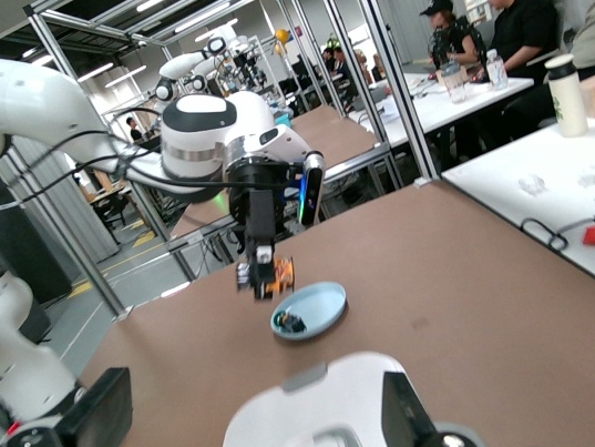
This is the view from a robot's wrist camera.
Measured from the camera, the closer of the spot at (545,4) and the spot at (587,56) is the spot at (587,56).
Measured from the camera, the closer of the spot at (158,371) and the spot at (389,333) is the spot at (389,333).
Measured from the camera, the closer of the spot at (565,255) and the spot at (397,239) is the spot at (565,255).
Seen from the camera, the spot at (174,245) lies at a depth of eighty-five inches.
